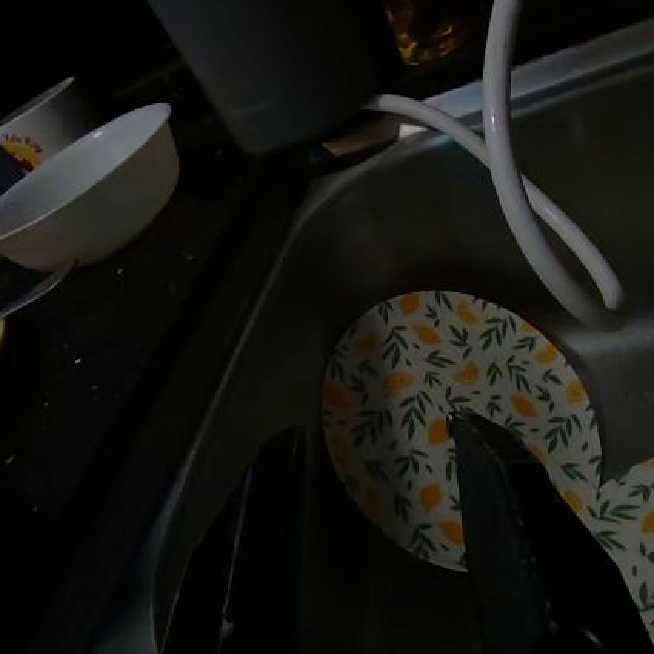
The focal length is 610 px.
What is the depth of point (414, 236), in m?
0.403
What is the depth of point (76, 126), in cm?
50.2
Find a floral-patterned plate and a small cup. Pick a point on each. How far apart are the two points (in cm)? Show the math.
Floral-patterned plate: at (427, 354), depth ≈ 39.8 cm
Small cup: at (53, 120), depth ≈ 48.9 cm
Difference across the image ≈ 33.9 cm
Depth difference = 48.9 - 39.8 = 9.1 cm
Total distance = √(difference across the image² + depth difference²) = √(33.9² + 9.1²) = 35.1 cm
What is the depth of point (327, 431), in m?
0.353
